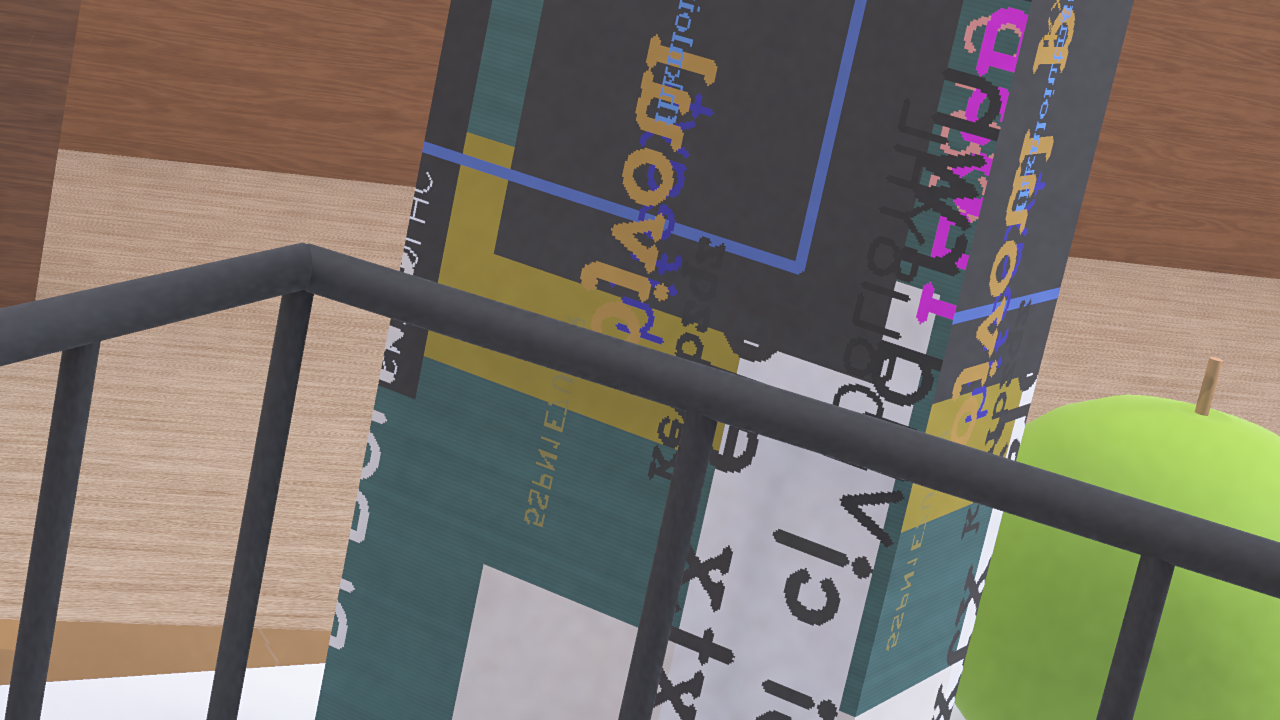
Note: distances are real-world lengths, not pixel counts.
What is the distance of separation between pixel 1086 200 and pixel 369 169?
4.702 ft

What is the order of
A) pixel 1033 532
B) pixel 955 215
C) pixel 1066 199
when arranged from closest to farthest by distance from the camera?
1. pixel 955 215
2. pixel 1066 199
3. pixel 1033 532

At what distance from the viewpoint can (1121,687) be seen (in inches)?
11.91

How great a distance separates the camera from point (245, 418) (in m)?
2.737

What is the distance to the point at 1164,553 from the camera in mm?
297

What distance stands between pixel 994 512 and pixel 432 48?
375.5cm

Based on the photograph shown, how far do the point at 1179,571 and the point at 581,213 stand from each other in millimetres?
132

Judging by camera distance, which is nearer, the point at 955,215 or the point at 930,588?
the point at 955,215

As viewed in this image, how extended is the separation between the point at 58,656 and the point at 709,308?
0.149 meters

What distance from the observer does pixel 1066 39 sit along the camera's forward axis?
32.9cm

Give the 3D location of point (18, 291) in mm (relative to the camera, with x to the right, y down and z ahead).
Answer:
(-705, -78, 2876)

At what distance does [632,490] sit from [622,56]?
6.0 cm

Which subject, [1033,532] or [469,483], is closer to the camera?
[469,483]

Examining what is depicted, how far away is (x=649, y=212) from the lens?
1.134 ft

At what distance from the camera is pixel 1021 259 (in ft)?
1.114

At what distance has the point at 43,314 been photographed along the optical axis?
0.925 ft

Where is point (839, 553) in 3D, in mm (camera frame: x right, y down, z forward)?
(27, 26, 337)

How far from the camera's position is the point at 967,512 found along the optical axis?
1.155ft

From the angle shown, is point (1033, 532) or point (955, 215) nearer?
point (955, 215)

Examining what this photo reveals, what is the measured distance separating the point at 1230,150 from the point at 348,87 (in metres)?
1.802

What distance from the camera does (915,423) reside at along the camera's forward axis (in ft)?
1.080

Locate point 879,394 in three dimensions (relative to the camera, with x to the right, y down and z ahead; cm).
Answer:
(3.1, 0.5, 33.1)

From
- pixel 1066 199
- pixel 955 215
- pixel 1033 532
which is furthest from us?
pixel 1033 532
